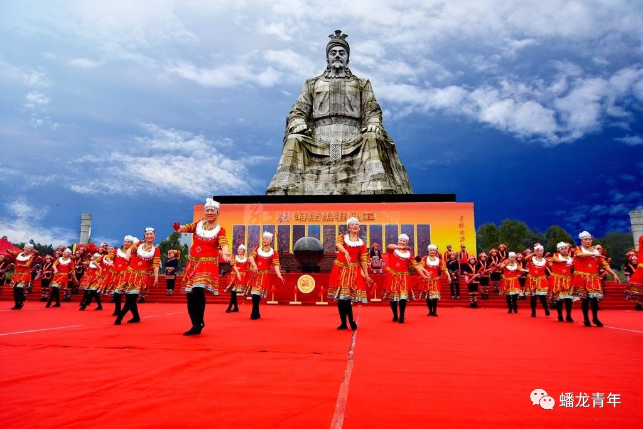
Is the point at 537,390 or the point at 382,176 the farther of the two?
the point at 382,176

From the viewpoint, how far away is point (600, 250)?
636 centimetres

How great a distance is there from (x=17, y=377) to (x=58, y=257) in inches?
371

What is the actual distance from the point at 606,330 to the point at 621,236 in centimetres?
4028

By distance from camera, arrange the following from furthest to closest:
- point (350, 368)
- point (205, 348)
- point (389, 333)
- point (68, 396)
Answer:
point (389, 333)
point (205, 348)
point (350, 368)
point (68, 396)

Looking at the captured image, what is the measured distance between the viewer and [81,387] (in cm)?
214

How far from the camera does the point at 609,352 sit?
3.50 m

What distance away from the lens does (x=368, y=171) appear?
18078 millimetres

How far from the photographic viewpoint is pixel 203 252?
15.1ft

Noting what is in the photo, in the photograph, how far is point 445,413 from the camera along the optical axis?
5.86 ft

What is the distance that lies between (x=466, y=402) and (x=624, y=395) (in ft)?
3.12

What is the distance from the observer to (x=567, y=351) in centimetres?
354

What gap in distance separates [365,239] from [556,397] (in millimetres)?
15065

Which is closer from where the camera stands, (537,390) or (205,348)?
(537,390)

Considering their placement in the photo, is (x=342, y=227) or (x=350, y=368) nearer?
(x=350, y=368)

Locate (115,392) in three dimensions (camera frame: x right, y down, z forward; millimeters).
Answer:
(-1102, 949, 2074)

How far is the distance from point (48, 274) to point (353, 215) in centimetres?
1106

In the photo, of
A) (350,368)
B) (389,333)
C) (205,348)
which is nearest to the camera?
(350,368)

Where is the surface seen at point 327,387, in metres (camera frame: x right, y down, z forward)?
(0.03, 0.96, 2.15)

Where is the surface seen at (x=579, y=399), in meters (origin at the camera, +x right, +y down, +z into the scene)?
(1.37, 0.98, 2.06)

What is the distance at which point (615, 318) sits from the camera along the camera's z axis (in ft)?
25.1

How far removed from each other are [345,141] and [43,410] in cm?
1845

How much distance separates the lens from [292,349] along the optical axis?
3318mm
